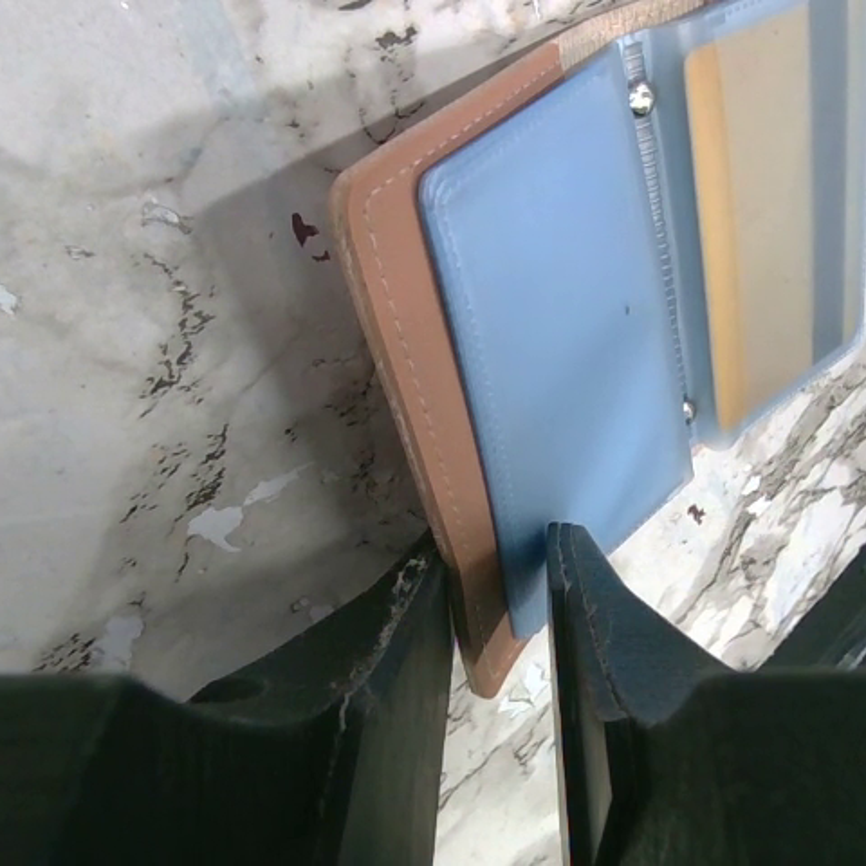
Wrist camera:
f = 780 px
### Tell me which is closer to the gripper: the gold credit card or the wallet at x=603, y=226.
wallet

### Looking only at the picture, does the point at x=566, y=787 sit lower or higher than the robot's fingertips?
lower

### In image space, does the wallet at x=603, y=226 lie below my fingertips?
no

